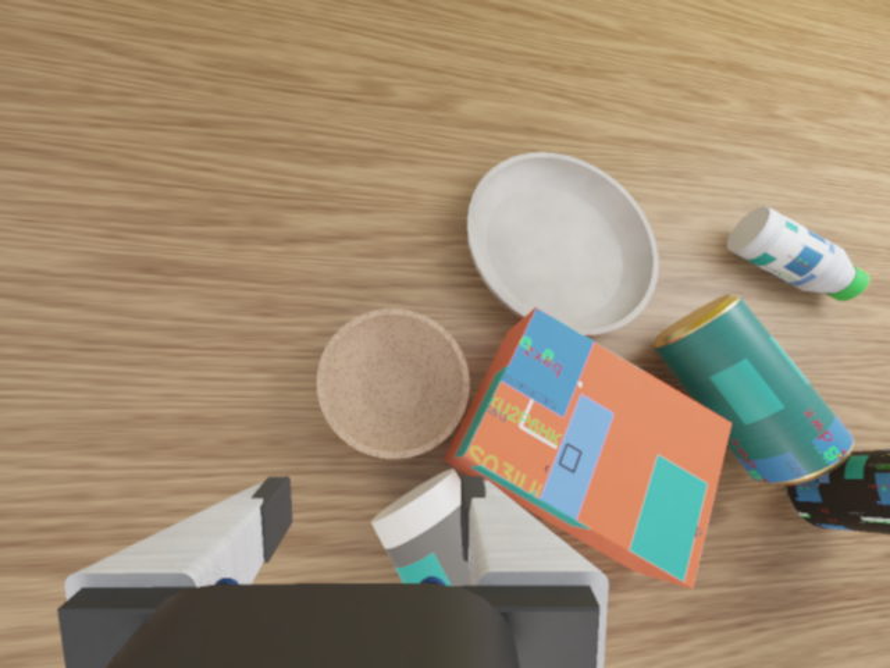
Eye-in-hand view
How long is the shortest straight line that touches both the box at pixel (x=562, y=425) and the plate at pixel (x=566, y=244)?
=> About 7mm
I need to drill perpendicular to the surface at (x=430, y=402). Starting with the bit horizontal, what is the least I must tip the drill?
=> About 52 deg
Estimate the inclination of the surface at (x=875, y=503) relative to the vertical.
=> About 0 deg
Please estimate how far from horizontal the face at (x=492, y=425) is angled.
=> About 0 deg
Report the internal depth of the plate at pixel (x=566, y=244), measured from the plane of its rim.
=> About 18mm
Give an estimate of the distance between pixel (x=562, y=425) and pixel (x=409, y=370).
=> About 104mm
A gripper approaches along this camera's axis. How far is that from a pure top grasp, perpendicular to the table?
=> About 23 deg
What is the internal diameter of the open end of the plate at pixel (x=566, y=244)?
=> About 149mm
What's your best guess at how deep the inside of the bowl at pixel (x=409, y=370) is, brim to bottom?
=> About 25mm
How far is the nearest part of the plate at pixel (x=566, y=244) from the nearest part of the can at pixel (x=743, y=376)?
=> About 22mm
